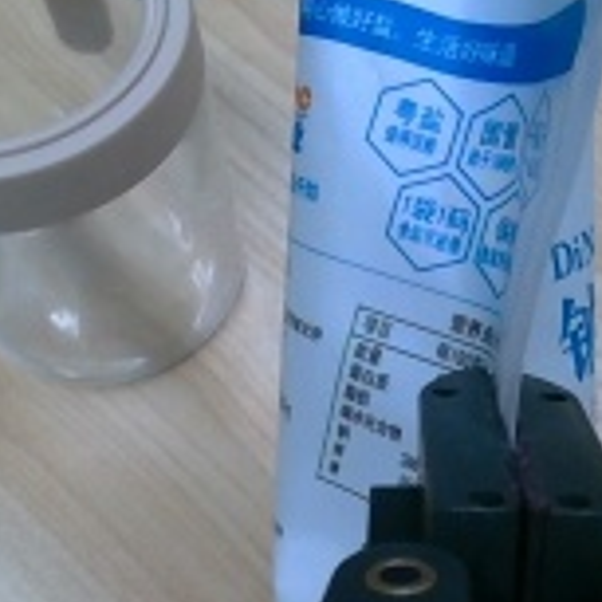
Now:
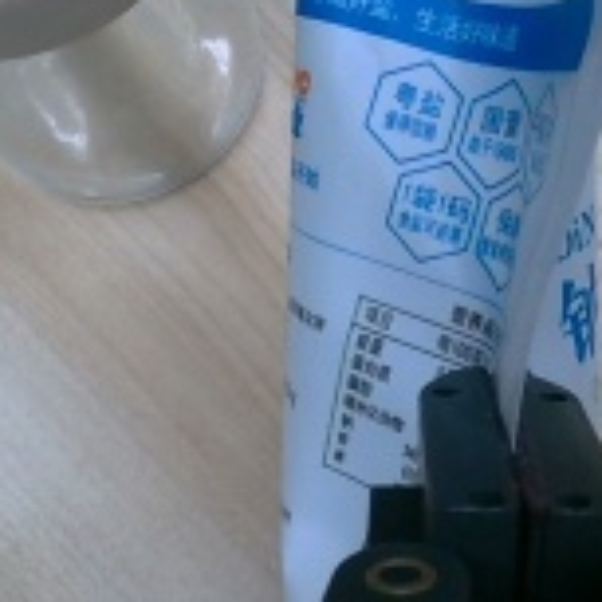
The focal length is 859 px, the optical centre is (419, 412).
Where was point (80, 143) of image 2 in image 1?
[75, 330]
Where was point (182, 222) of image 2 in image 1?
[172, 398]
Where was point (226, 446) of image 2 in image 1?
out of view
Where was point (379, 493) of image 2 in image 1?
on the gripper
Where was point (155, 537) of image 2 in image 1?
out of view
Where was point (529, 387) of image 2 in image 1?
on the gripper
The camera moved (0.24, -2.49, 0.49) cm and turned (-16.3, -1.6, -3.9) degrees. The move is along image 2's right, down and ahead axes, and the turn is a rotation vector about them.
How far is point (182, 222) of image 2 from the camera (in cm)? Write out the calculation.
Same point in image 1: (172, 398)
Lens distortion: small
Without the rotation = (172, 398) rotated by (16.3, 1.6, 3.9) degrees = (197, 130)
Shift in y = 130 - 222 = -92 px
Pixels from centre = 130 - 412 = -282 px
Depth = (focal length * move down - pixels from centre * move ahead) / shift = (859 * (-2.49) - (-282) * 0.49) / (-92) = (-2138.91 - (-138.18)) / (-92) = -2000.73 / (-92) = 21.7 cm
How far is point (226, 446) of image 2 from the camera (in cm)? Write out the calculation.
Same point in image 1: out of view, so can't triangulate
Estimated depth ≈ 21.4 cm
